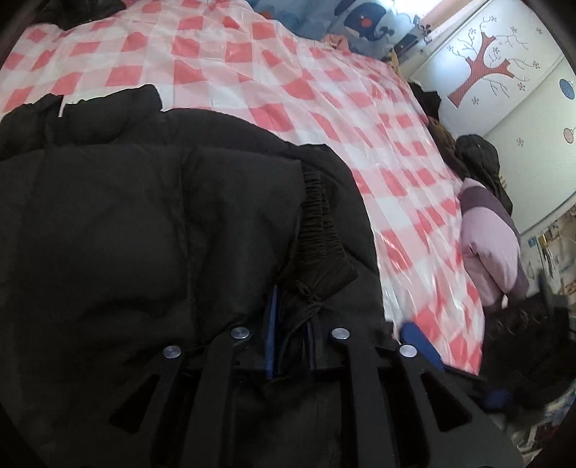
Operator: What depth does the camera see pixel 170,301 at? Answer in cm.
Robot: 11.0
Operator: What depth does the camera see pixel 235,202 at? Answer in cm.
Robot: 13.3
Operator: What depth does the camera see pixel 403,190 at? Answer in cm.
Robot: 32.2
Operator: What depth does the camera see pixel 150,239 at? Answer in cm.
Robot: 11.0
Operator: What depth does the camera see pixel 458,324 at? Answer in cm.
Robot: 25.4
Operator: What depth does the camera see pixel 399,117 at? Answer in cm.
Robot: 53.1
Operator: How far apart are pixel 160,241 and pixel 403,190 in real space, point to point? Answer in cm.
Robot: 34.5
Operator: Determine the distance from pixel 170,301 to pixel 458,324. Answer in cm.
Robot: 38.5
